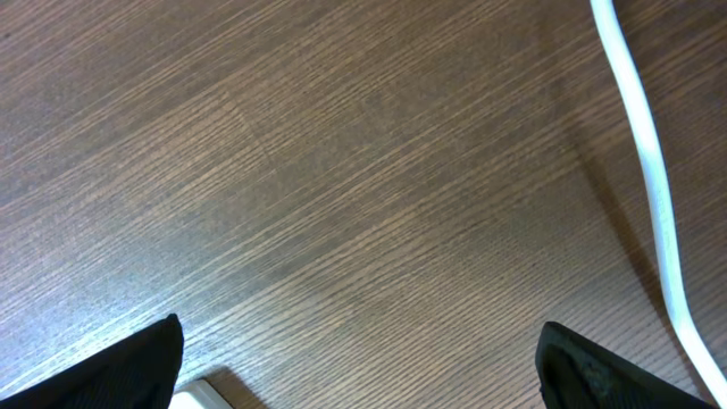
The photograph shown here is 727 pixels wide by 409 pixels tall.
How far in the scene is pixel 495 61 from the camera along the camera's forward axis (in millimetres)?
194

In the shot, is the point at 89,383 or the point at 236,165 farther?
the point at 236,165

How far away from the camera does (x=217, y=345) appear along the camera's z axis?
19.5 centimetres

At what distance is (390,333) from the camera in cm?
18.5

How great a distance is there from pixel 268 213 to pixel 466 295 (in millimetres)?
111

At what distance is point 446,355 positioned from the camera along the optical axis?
0.181 metres

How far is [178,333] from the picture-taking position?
94mm

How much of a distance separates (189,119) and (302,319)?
0.426 feet

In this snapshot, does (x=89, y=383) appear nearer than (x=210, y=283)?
Yes

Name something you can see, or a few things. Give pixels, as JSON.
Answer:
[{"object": "thick white cord", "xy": [646, 170]}, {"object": "socket", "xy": [201, 397]}]

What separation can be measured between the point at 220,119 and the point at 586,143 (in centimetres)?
19.6

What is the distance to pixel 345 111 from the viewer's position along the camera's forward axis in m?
0.201

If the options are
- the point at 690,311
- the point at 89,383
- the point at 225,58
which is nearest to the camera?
the point at 89,383

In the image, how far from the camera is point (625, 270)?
0.176 meters

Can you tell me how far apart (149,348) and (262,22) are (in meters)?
0.191

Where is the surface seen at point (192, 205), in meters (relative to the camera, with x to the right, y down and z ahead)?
(-0.094, 0.001, 0.205)

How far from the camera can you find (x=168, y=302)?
20.1 cm

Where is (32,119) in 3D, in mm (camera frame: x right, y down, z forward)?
(-201, -51, 223)
